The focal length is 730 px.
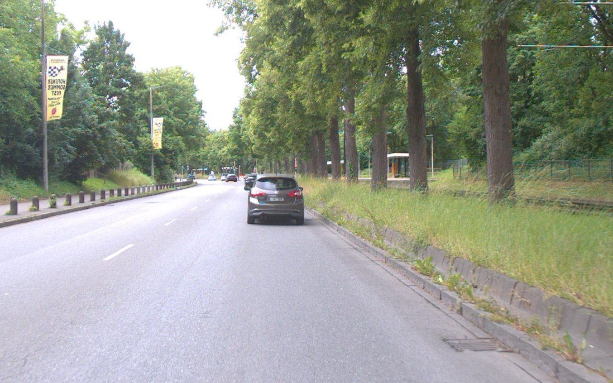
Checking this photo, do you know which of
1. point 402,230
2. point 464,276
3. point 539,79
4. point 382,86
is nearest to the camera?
point 464,276

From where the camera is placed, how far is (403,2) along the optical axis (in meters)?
18.3

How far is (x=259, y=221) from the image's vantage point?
23866 millimetres

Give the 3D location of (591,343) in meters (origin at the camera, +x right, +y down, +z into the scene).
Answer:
(2.36, 1.20, 6.22)

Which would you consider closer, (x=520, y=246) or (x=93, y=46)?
(x=520, y=246)

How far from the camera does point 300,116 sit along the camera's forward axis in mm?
44312

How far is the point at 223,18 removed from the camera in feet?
96.1

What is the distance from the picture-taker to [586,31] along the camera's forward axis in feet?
127

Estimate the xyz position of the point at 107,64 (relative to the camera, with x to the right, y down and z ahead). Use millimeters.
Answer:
(-17403, -10596, 63013)

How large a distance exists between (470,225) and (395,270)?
1675 millimetres

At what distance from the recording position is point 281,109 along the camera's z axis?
5130 cm

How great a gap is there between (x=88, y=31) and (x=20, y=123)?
92.5ft

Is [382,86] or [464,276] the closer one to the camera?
[464,276]

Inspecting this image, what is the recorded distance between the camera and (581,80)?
45834mm

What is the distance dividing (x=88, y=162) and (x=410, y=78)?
34.8 m

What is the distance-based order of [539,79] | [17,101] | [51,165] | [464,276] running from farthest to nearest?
[539,79]
[51,165]
[17,101]
[464,276]

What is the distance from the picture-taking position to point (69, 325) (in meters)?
7.20

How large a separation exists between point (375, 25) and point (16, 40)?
27.5 metres

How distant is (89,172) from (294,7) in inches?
1876

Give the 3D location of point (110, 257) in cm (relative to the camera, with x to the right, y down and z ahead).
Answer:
(-351, 113, 1300)

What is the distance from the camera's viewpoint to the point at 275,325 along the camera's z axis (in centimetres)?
753

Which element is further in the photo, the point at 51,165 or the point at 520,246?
the point at 51,165

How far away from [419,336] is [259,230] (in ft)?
42.4
